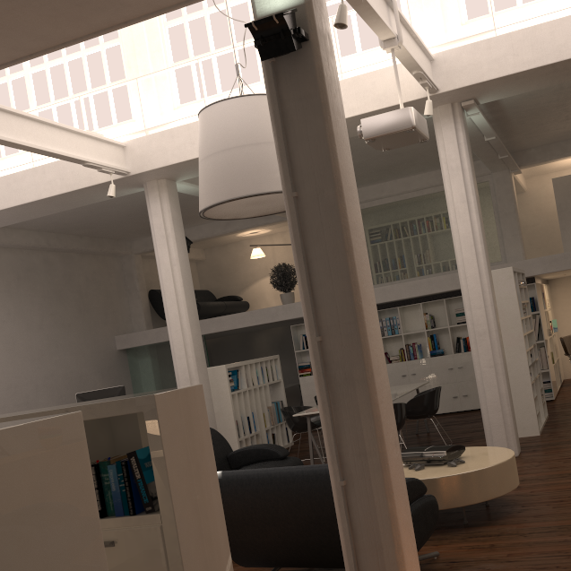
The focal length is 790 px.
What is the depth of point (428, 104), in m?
9.941
